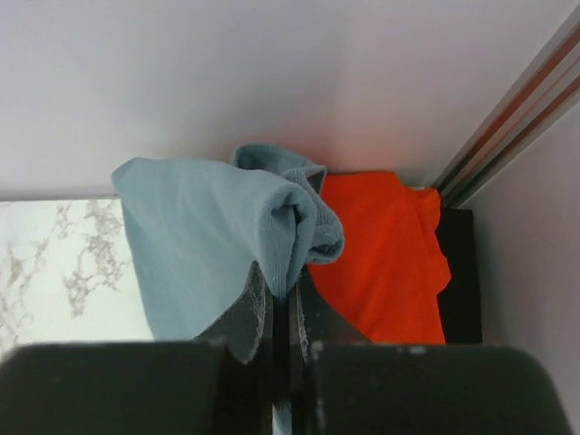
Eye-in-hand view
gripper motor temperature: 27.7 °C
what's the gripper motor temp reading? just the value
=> 27.7 °C
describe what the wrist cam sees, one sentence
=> A dark gripper is at a piece of blue-grey fabric, with bright red-orange fabric beside it, a pale wall behind and a marble-patterned surface at the left.
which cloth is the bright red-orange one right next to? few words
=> the blue-grey cloth
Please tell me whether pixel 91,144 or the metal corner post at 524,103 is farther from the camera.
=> Pixel 91,144, it's more distant.
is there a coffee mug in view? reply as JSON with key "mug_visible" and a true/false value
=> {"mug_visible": false}
